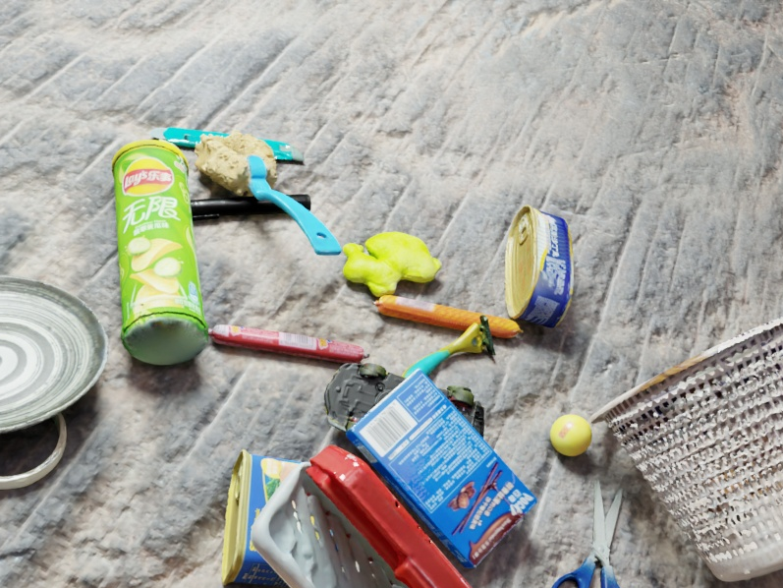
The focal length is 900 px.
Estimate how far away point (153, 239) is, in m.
0.78
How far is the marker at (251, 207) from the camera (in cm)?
91.8
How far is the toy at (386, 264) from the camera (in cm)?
93.6
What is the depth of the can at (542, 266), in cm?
97.8
